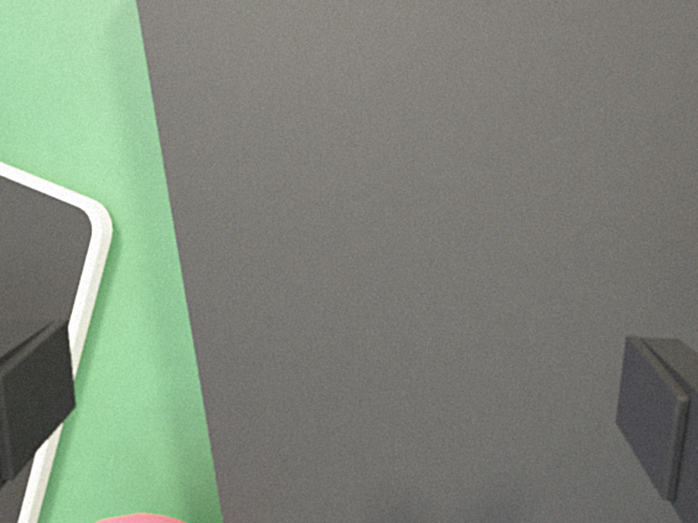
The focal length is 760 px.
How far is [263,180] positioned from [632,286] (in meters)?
0.096

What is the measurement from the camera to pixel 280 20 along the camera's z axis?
19.8 cm

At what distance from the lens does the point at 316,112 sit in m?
0.196

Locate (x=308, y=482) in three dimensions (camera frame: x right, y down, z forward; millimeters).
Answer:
(-11, 58, 202)

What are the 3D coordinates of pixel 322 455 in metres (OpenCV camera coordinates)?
(-0.007, 0.051, 0.199)

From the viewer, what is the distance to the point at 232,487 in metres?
0.210

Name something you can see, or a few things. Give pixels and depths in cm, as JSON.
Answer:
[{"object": "box", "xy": [480, 238], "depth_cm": 18.1}]

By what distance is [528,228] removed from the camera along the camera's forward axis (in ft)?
0.579

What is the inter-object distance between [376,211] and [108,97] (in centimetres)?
11.4

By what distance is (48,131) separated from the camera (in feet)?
0.866

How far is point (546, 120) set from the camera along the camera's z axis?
0.571 feet

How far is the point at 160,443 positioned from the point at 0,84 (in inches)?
5.38

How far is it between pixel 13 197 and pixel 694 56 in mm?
213

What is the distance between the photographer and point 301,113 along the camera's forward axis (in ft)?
0.648

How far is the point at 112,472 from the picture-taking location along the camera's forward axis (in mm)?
260
